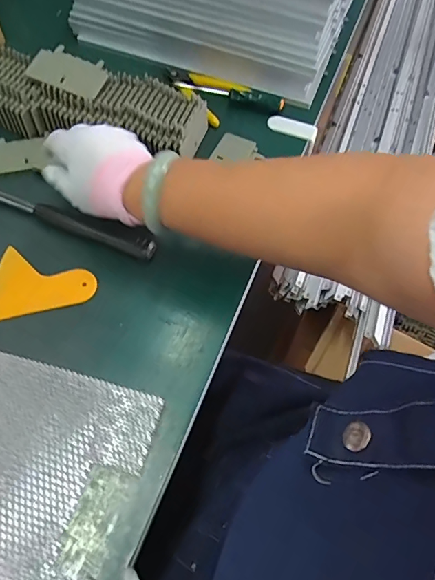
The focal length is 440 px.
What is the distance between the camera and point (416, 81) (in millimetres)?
820

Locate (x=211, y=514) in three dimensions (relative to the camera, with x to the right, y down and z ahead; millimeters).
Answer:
(-6, 211, 420)

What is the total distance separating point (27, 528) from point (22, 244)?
0.26m

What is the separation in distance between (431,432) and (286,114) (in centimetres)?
46.9

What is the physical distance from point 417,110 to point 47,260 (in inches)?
27.71

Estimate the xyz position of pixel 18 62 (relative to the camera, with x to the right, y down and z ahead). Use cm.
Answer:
(-23.6, -27.0, 52.0)

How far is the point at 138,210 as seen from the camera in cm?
38.4

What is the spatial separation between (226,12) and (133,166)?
28.0 centimetres

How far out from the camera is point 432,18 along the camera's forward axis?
91.4 cm

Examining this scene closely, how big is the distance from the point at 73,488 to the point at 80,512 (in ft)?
0.06

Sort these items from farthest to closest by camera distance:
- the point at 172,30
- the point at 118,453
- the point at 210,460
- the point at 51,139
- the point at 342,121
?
the point at 342,121
the point at 172,30
the point at 210,460
the point at 51,139
the point at 118,453

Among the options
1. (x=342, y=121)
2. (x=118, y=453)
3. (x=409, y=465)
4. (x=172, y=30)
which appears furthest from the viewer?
(x=342, y=121)

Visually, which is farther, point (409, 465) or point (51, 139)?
point (51, 139)

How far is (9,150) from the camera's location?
0.51 meters

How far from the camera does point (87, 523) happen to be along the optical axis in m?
0.34

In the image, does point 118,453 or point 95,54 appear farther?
point 95,54

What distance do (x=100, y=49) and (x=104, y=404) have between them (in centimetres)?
49.6

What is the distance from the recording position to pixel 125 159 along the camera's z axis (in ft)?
1.27

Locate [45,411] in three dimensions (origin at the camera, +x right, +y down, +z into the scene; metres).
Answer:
(-0.145, 0.103, 0.375)

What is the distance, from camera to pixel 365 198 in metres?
0.31

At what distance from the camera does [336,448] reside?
21.9 cm

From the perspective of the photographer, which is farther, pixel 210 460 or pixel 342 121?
pixel 342 121

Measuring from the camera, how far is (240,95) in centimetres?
55.3
